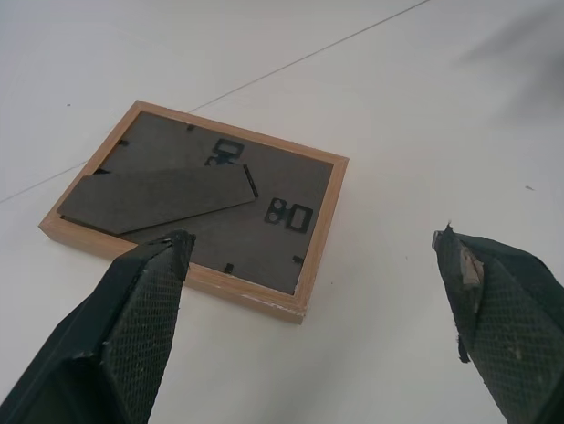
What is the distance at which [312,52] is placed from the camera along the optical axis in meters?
0.331

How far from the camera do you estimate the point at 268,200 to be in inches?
8.91

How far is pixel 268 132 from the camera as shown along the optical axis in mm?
279

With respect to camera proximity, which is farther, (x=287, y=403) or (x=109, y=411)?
(x=287, y=403)

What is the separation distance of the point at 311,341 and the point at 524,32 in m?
0.384

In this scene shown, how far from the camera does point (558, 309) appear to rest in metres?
0.060

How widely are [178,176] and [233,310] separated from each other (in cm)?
9.0

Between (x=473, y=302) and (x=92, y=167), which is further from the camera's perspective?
(x=92, y=167)

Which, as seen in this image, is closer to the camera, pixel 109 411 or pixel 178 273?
pixel 109 411

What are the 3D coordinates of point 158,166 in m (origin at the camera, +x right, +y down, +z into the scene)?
(-0.080, -0.029, 0.234)

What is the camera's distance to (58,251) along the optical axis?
0.710 feet

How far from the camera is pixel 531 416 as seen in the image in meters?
0.063

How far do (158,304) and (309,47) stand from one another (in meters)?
0.314

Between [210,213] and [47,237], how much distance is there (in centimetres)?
10.3

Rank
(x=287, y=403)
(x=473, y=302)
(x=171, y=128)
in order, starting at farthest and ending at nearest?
1. (x=171, y=128)
2. (x=287, y=403)
3. (x=473, y=302)

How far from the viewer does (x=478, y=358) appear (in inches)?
3.11

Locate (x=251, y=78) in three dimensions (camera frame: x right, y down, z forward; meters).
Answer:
(-0.026, -0.115, 0.309)

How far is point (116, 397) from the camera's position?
6.1 centimetres

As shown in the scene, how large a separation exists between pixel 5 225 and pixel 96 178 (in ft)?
0.221

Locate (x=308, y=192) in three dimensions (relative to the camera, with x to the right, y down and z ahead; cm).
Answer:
(1.7, -1.3, 23.1)

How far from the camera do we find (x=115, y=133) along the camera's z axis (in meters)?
0.246

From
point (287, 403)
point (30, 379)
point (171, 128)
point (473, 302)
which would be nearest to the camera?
point (30, 379)

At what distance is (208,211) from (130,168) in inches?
2.45
